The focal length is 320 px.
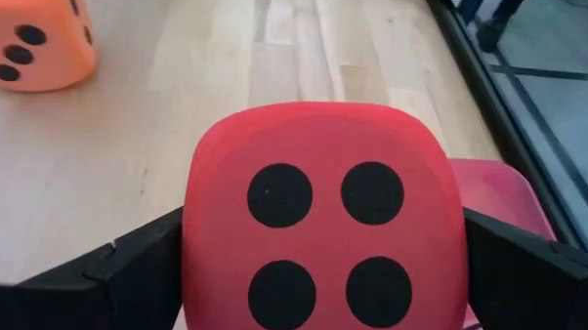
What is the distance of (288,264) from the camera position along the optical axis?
0.273ft

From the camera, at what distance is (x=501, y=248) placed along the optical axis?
0.255 feet

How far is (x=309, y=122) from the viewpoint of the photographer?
8.7cm

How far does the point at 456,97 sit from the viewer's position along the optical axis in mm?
339

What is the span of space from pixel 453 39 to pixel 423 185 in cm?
37.3

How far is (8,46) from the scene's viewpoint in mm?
225

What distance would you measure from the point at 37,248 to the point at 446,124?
346 mm

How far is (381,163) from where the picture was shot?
0.087 metres

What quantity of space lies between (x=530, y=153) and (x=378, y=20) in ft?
0.769

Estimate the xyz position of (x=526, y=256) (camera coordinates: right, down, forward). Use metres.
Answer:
(0.052, 0.020, 0.070)

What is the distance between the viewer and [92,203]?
220 mm

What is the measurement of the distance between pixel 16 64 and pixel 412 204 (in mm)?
298

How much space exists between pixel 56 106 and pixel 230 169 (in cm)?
25.6

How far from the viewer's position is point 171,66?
30.4 cm

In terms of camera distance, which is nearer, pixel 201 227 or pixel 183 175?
pixel 201 227

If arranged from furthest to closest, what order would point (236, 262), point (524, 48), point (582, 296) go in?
point (524, 48)
point (236, 262)
point (582, 296)

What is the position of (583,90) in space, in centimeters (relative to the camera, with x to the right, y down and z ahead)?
(167.2, -43.1, 180.8)

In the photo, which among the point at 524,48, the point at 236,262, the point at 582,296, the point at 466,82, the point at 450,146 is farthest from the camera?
the point at 524,48

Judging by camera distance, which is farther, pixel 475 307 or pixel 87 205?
pixel 87 205

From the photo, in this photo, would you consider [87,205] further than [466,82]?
No

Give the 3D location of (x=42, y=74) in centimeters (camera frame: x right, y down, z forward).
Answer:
(-20.0, -7.2, 24.9)

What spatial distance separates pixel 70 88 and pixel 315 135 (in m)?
0.279

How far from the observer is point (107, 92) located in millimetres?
275
